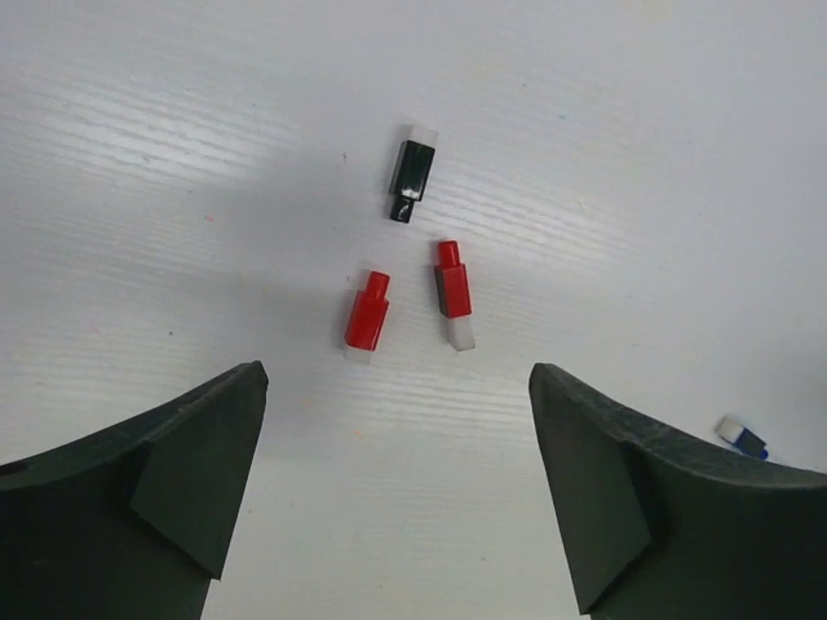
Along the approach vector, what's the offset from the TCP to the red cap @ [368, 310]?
About 5.8 cm, forward only.

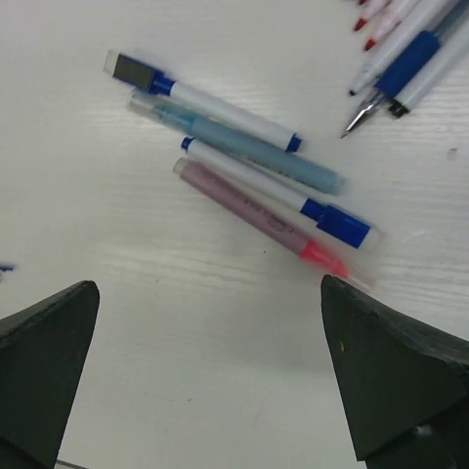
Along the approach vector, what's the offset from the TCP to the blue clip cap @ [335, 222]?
About 4.5 cm, forward only.

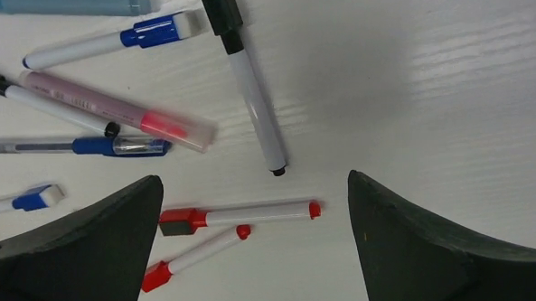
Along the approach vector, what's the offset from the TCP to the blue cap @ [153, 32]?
About 6.9 cm, forward only.

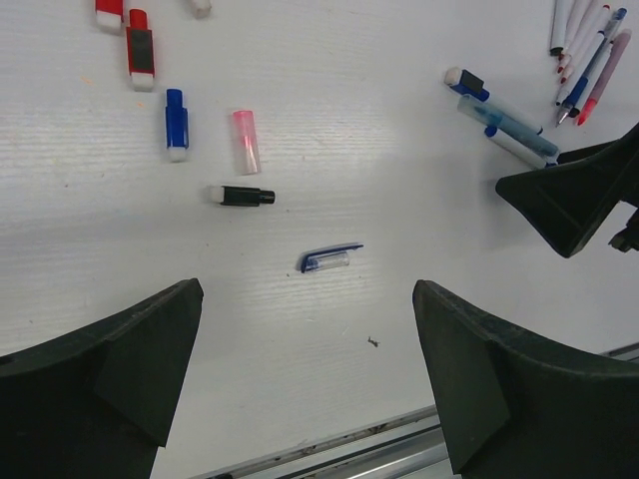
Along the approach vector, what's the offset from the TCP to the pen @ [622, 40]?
About 30.6 cm, forward only.

